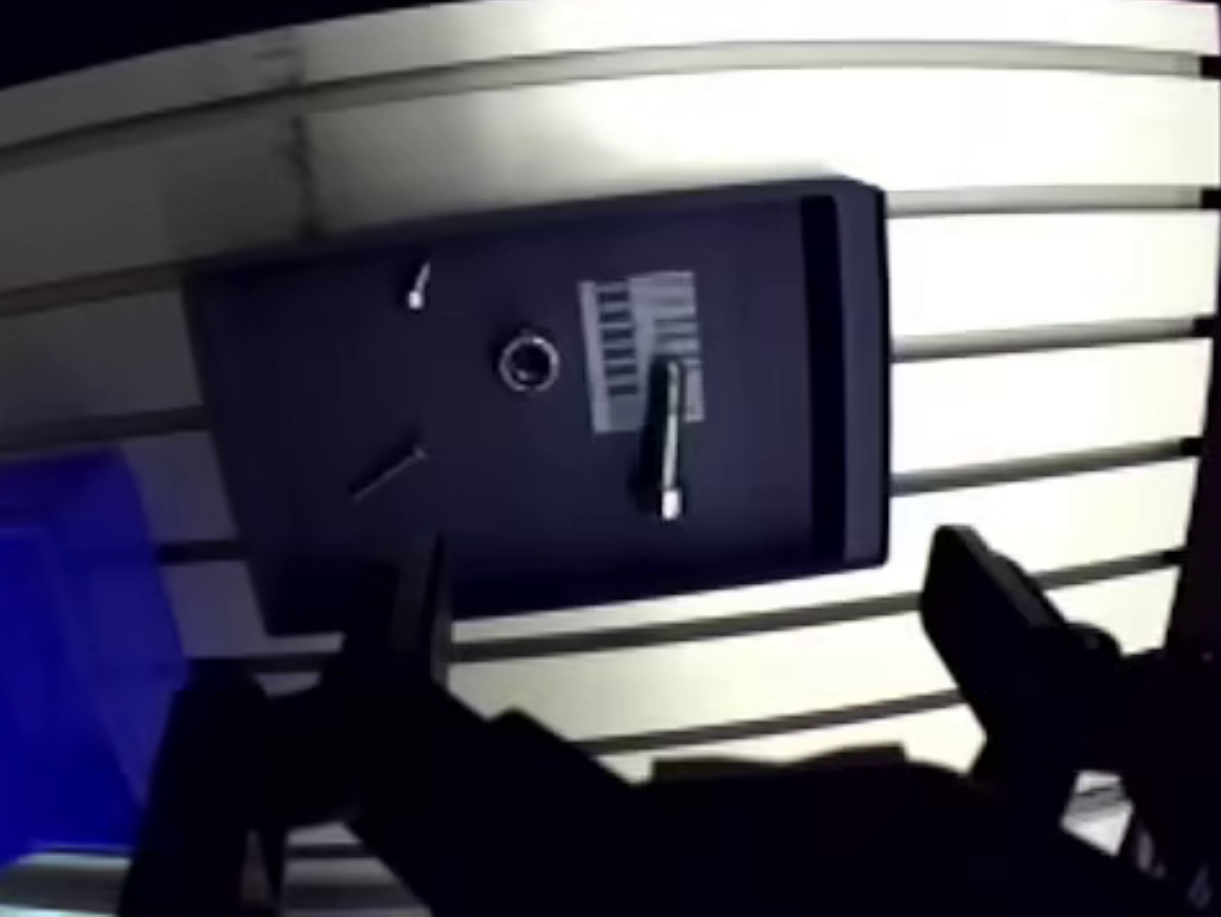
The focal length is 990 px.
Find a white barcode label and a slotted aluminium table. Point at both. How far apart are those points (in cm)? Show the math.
White barcode label: at (634, 338), depth ≈ 30.9 cm
Slotted aluminium table: at (1026, 284), depth ≈ 30.8 cm
Gap in the image plane ≈ 14.1 cm
Depth gap = 30.9 − 30.8 = 0.1 cm
Total distance = √(gap in the image plane² + depth gap²) = √(14.1² + 0.1²) = 14.1 cm
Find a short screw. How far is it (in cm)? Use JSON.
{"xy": [421, 279], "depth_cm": 29.8}
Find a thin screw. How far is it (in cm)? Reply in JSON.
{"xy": [392, 470], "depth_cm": 32.1}
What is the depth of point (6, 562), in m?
0.345
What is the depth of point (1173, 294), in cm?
30.7
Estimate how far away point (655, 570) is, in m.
0.335
